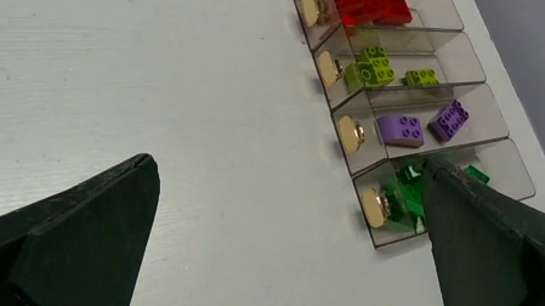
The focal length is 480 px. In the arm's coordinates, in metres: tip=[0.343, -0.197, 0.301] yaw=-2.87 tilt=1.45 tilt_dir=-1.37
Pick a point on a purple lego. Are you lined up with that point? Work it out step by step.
Purple lego: pixel (399, 129)
Spot straight below the gripper: (107, 301)
Offset right in the image ≈ 0.283 m
Offset up in the image ≈ 0.216 m
Image right, in the arm's axes = (cos(yaw), sin(yaw)) = (cos(-2.87), sin(-2.87)) = (-0.963, -0.268)
Image up, in the arm's axes = (-sin(yaw), cos(yaw)) = (0.268, -0.963)
Move = offset right * image right + offset up * image up = 0.283 * (-0.963, -0.268) + 0.216 * (0.268, -0.963) = (-0.215, -0.284) m
Goal = tip + move = (0.343, -0.197) + (-0.215, -0.284) = (0.128, -0.481) m
Distance to move = sqrt((-0.215)^2 + (-0.284)^2) = 0.356 m
Lined up (within 0.02 m)? 0.356 >= 0.02, so no
